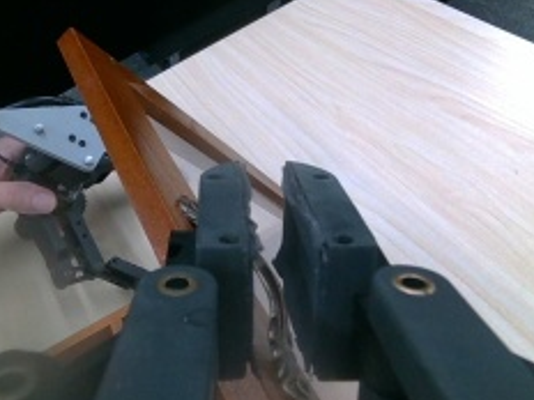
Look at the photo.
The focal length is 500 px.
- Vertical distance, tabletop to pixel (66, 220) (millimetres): 69
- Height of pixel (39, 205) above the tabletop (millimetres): 93
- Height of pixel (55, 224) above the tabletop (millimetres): 72
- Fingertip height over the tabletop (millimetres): 233
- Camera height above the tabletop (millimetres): 321
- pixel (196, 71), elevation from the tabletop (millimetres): 0
